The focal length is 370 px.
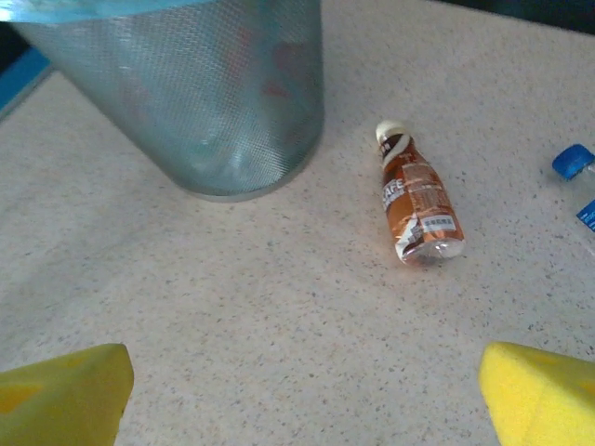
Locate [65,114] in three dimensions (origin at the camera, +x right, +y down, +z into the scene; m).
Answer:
(-0.331, -0.159, 0.511)

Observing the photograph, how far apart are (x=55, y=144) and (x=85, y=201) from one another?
11.7cm

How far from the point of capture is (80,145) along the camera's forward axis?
483 mm

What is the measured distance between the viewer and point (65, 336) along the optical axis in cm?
37.3

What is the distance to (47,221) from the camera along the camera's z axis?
17.21 inches

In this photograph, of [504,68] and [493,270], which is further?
[504,68]

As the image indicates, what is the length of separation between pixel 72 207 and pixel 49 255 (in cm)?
6.3

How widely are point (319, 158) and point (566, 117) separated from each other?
28.0cm

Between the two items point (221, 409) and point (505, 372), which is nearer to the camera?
point (505, 372)

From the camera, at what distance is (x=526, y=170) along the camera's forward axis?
0.38m

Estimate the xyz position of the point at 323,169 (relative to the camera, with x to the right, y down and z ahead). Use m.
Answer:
(0.028, -0.065, 0.416)

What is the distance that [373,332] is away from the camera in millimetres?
335

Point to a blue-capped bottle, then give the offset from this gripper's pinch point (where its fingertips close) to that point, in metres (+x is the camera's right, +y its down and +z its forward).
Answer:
(573,162), offset (0.258, -0.096, 0.247)

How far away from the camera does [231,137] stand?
1.024 feet

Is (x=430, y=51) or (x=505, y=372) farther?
(x=430, y=51)

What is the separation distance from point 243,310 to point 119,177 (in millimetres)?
239

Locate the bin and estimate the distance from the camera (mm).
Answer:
(214, 102), 271 mm

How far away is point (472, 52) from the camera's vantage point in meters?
0.46

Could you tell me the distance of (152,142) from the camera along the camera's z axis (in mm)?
320
